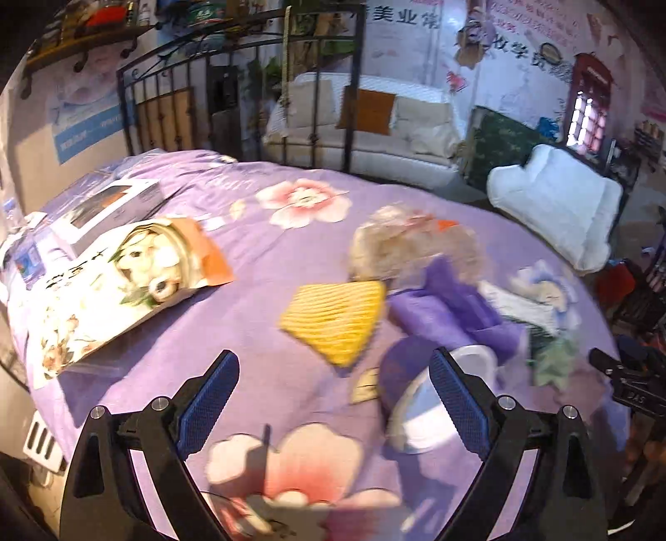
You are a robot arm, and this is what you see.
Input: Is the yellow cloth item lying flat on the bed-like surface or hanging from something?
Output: Lying flat
Input: How far does the camera sit from the surface at column 383, row 63? (Unit: m) Digits only.
Output: 1.701
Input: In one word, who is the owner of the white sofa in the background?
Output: Unknown
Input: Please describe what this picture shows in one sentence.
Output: A two-fingered gripper is positioned over a purple floral cloth holding assorted items, including a yellow textile, a purple cloth and plastic packaging, with white seating in the background.
